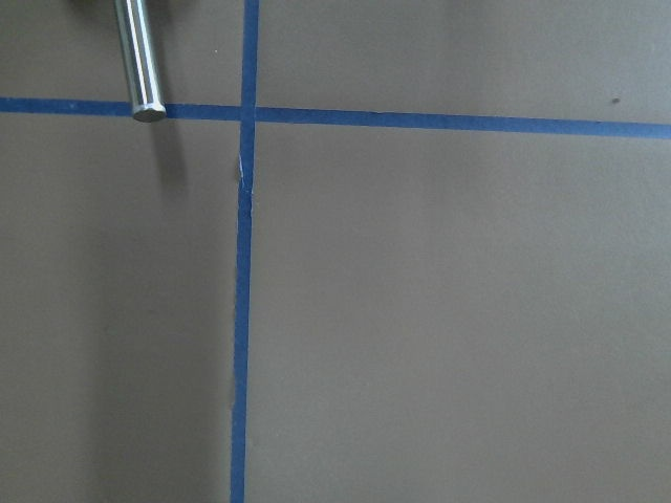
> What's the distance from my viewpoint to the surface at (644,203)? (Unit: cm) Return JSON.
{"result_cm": 35.2}
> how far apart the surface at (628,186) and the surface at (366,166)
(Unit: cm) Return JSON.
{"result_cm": 19.2}
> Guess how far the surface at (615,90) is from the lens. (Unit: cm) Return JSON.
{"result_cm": 34.9}
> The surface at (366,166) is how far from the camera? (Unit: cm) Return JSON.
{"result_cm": 34.2}
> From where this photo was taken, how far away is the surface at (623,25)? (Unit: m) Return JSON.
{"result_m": 0.348}
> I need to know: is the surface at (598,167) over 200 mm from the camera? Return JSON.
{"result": true}
